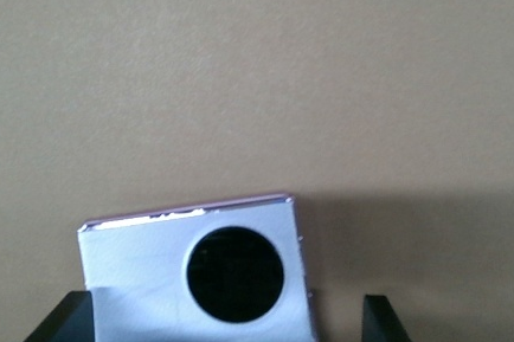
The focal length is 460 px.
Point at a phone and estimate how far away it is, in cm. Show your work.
Position in the image: (203, 314)
Endpoints: (96, 337), (308, 305)
Apparent size = sqrt((308 - 96)^2 + (337 - 305)^2) = 214 px
Physical size: about 7.0 cm
Depth = focal length * physical size / apparent size = 460 * 7.0 / 214 = 15.0 cm
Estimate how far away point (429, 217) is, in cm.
16.4
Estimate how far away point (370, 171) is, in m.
0.165
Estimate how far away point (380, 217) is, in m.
0.165
